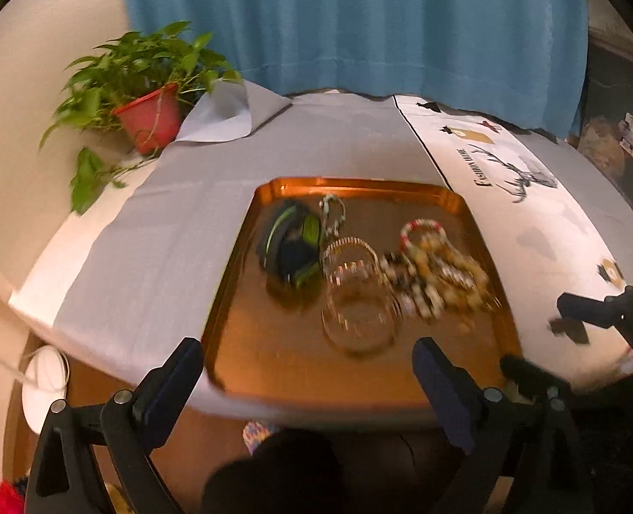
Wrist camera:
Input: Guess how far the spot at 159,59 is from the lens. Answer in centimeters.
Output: 36.0 centimeters or so.
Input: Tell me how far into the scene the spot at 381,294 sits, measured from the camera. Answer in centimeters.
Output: Looks like 22.2 centimeters.
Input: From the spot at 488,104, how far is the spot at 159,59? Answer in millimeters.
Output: Around 785 millimeters.
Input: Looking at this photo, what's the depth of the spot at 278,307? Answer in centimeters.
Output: Close to 22.3 centimeters.
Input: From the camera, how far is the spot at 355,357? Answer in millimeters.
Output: 189 millimeters or so.
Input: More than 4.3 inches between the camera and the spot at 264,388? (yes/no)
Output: Yes
